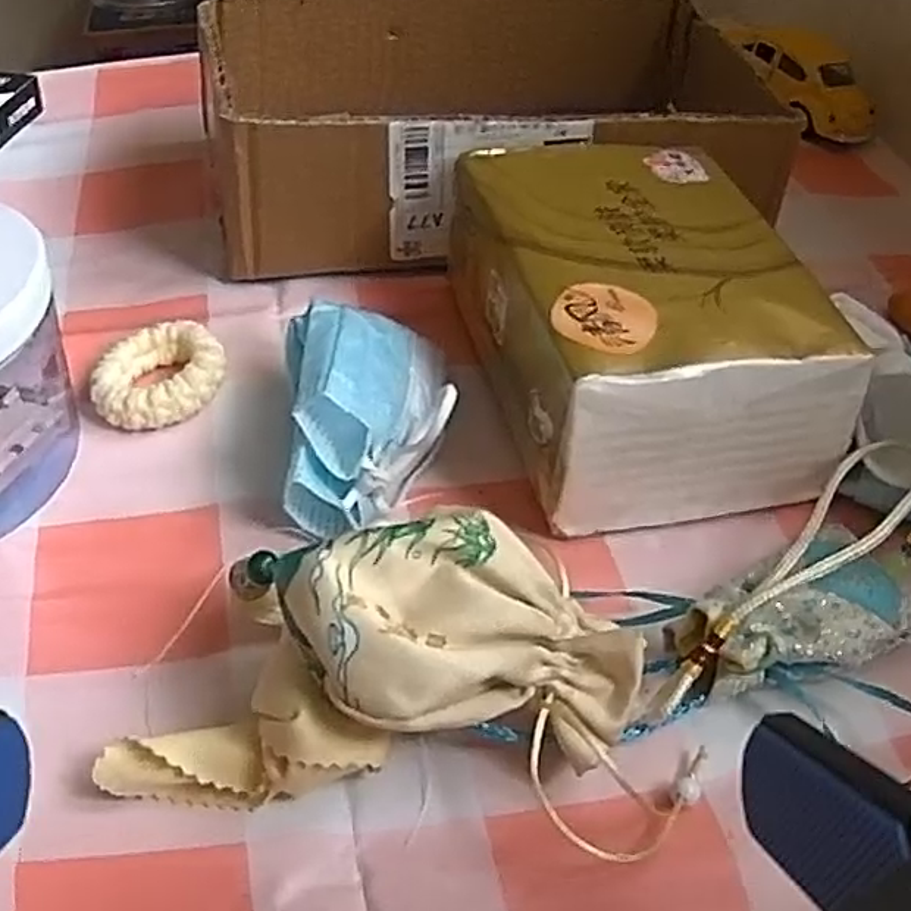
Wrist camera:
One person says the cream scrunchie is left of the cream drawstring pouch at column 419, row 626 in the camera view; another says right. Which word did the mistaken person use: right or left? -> right
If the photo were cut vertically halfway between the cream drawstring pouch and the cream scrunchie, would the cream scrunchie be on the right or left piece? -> left
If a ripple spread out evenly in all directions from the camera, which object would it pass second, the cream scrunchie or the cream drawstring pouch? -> the cream scrunchie
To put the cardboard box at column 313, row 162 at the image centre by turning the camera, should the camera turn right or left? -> left
